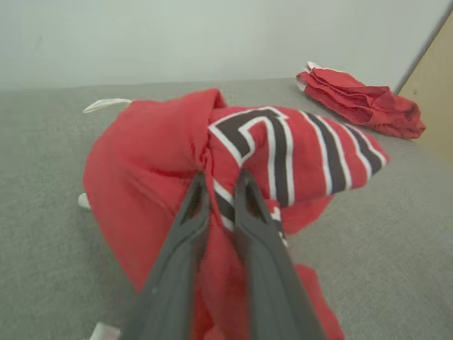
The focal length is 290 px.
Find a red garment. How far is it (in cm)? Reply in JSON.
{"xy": [371, 107], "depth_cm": 40.6}
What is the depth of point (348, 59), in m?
0.87
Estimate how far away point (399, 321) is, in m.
0.21
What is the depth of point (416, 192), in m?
0.37
